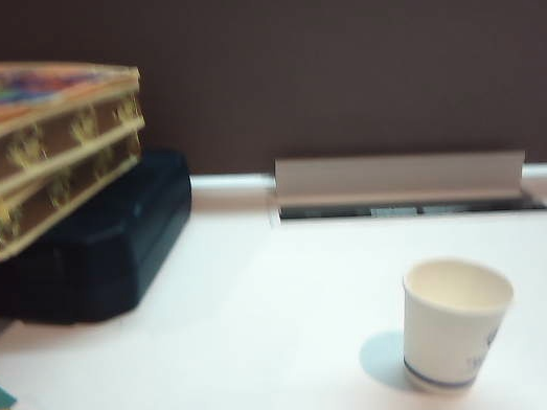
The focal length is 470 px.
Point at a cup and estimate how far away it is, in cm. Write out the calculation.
Pixel: (457, 298)
Edge pixels: (458, 259), (458, 391)
Apparent size = 391 - 259 = 132 px
Actual size: about 9.6 cm
Depth = focal length * actual size / apparent size = 470 * 9.6 / 132 = 34.2 cm
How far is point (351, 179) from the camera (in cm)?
69.7
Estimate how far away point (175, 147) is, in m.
0.704
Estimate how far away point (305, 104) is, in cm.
67.9
